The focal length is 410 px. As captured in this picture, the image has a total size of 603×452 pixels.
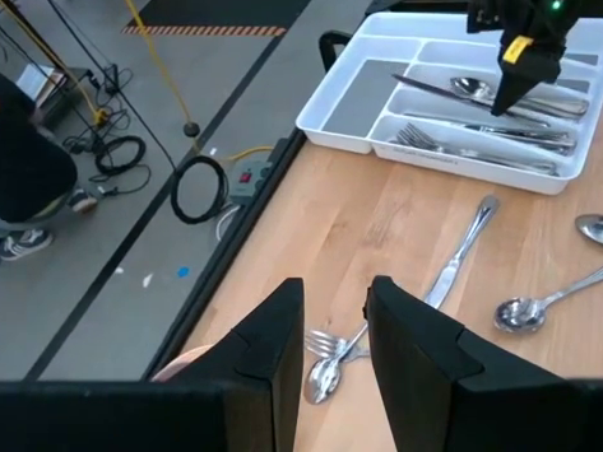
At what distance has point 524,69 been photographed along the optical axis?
0.428 m

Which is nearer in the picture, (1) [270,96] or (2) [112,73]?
(1) [270,96]

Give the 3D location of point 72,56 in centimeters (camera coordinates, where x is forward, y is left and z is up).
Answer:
(308.8, 173.9, 128.5)

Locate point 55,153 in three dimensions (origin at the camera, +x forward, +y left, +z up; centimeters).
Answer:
(163.6, 98.9, 29.2)

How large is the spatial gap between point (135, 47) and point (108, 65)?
0.278 m

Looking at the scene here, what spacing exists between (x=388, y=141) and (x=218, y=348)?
565 millimetres

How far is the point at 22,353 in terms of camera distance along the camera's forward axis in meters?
1.660

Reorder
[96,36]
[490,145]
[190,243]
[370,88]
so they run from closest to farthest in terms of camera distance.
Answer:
[490,145] → [370,88] → [190,243] → [96,36]

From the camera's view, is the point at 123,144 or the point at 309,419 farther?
the point at 123,144

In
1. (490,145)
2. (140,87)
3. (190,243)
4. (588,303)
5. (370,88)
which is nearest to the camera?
(588,303)

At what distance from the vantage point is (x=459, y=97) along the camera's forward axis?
59.2cm

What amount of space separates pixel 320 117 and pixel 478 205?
0.926 feet

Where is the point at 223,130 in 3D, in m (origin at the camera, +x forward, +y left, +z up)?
(2.153, 0.406, 0.498)

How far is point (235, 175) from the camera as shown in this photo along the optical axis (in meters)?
1.906

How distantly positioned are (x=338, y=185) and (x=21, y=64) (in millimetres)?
3245

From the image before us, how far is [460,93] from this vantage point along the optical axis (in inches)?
23.76

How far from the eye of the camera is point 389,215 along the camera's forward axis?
1.833 feet

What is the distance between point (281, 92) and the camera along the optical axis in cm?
220.6

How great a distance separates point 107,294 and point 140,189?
1.900 ft

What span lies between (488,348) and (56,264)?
2.194 meters

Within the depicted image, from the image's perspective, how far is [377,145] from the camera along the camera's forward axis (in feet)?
1.922

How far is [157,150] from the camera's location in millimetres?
2189

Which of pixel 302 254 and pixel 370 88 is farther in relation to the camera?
pixel 370 88
